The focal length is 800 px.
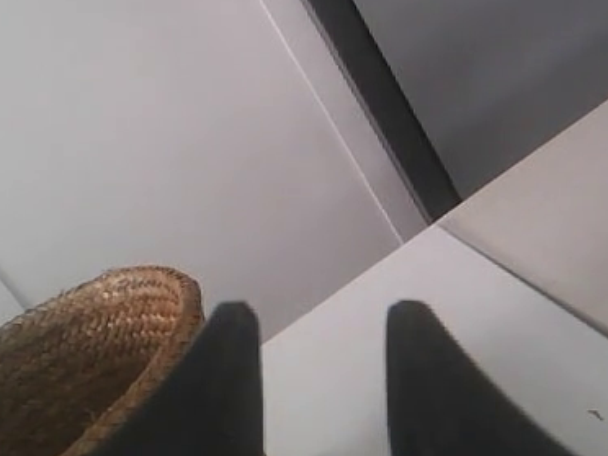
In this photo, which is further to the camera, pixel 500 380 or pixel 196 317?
pixel 500 380

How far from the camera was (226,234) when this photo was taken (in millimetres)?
1285

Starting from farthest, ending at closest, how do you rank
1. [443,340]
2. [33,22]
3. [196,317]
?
[33,22] > [196,317] > [443,340]

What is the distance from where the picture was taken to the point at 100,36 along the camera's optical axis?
115.3 centimetres

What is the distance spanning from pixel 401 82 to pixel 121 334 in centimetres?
72.2

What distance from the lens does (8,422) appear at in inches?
24.55

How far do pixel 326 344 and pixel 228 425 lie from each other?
0.749 m

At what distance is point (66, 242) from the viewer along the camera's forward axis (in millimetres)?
1252

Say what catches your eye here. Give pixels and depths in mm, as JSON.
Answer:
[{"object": "basket", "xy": [4, 430], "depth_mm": 622}, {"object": "dark vertical strip", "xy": [329, 5], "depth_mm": 1178}]

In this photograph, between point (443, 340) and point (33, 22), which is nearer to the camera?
point (443, 340)

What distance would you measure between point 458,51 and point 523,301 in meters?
0.566

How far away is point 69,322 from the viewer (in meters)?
0.618

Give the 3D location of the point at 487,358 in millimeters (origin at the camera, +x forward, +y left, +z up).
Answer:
(683, -153, -108)

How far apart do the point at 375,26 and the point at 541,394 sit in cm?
69.3

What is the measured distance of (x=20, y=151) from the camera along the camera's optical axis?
1197mm

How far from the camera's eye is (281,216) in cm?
129.4

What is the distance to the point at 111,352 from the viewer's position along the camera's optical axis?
2.015 ft

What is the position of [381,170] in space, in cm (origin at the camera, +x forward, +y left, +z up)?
(131.0, -12.7, 9.3)
